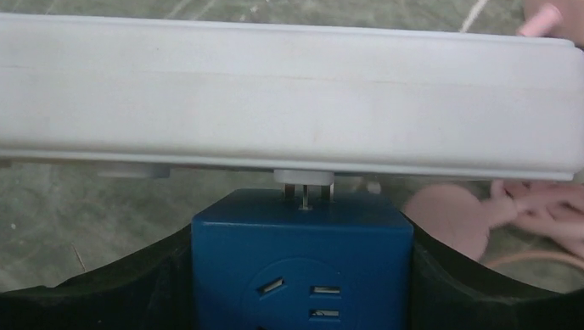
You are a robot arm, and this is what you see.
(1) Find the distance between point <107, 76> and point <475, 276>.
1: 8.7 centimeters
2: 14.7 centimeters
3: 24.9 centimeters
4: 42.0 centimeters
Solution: 1
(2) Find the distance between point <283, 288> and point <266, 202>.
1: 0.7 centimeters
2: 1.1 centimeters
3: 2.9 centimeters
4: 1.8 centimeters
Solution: 3
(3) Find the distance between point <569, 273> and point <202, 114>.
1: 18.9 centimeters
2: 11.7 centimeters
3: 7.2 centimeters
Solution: 1
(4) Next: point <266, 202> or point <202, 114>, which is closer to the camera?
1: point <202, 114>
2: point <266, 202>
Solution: 1
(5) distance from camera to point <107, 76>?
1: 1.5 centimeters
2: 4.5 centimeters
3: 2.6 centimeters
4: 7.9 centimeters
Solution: 4
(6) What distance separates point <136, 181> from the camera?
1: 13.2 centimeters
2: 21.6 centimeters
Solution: 2
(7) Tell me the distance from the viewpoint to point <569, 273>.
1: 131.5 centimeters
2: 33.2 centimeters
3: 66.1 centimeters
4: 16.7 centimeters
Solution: 4
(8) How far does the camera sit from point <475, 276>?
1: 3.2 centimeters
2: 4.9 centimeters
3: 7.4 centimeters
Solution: 3
